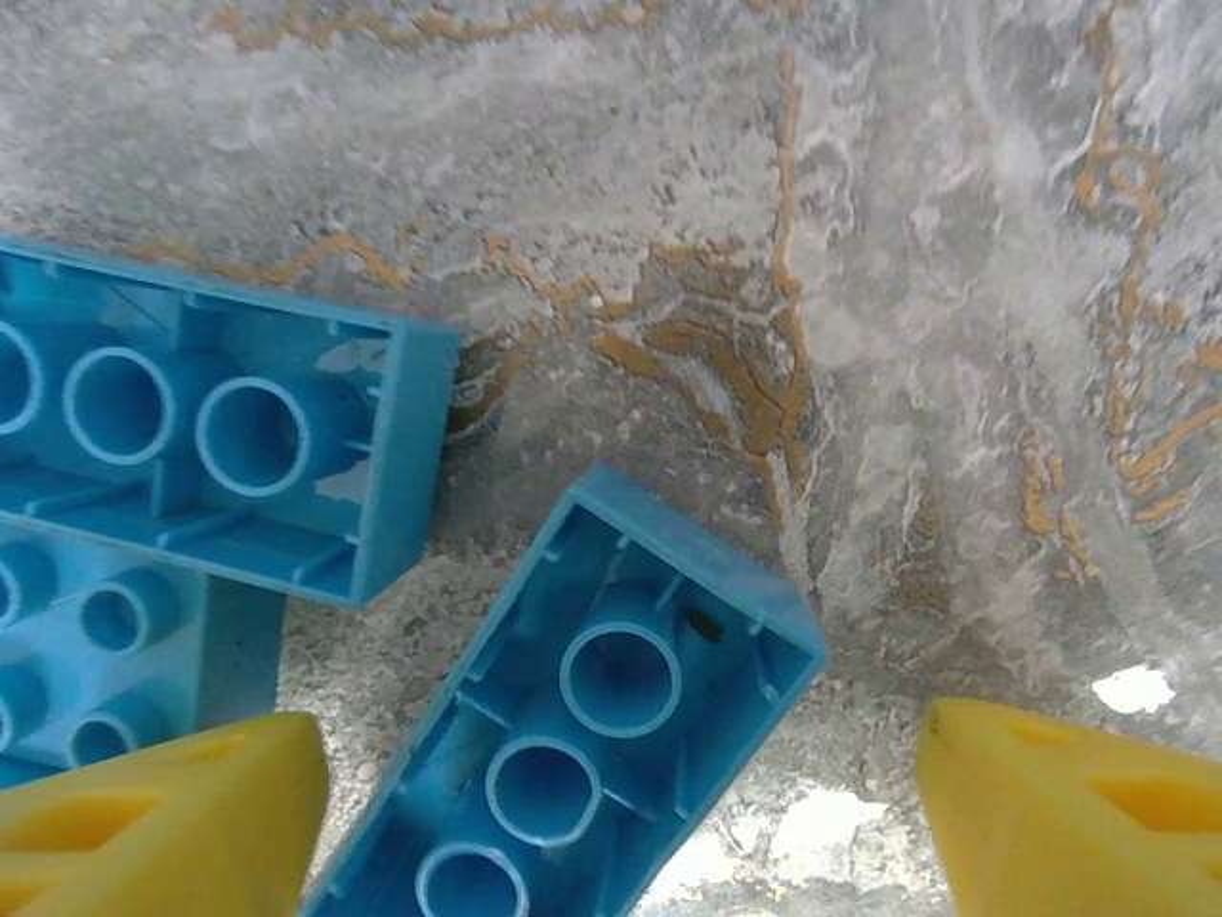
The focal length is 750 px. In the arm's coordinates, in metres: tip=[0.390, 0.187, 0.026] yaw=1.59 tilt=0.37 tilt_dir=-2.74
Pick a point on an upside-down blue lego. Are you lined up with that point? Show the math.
Upside-down blue lego: at (592, 725)
Spot straight below the gripper: (622, 741)
Offset right in the picture ≈ -0.001 m
Offset up in the picture ≈ 0.009 m
Picture right, in the arm's axes = (cos(yaw), sin(yaw)) = (cos(1.59), sin(1.59)) = (-0.019, 1.000)
Picture up, in the arm's axes = (-sin(yaw), cos(yaw)) = (-1.000, -0.019)
Move = offset right · picture right + offset up · picture up = -0.001 · (-0.019, 1.000) + 0.009 · (-1.000, -0.019) = (-0.009, -0.001) m
New position = tip + move = (0.390, 0.187) + (-0.009, -0.001) = (0.381, 0.186) m
Distance to move = √((-0.009)² + (-0.001)²) = 0.009 m
Lined up (within 0.02 m)? 0.009 < 0.02, so yes
